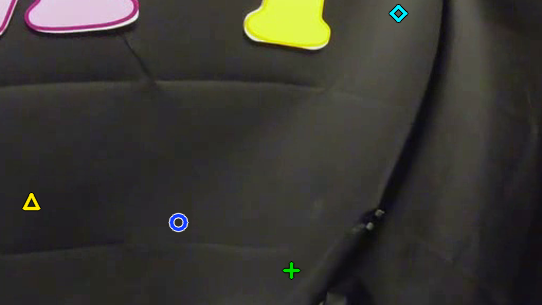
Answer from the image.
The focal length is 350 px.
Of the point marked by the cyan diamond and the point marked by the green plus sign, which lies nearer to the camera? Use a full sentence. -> In this photo, of the point marked by the cyan diamond and the point marked by the green plus sign, the one closer to the camera is the point marked by the cyan diamond.
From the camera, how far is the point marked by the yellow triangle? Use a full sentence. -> The point marked by the yellow triangle sits 46.1 centimeters from the camera.
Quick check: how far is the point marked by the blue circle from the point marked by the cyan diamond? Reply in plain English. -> Straight-line distance, the point marked by the blue circle to the point marked by the cyan diamond: 63.8 centimeters.
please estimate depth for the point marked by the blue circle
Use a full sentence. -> Measured from the camera, the point marked by the blue circle is 60.2 centimeters away.
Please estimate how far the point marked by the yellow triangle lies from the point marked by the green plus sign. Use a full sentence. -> As the crow flies, the point marked by the yellow triangle to the point marked by the green plus sign is 60.9 centimeters.
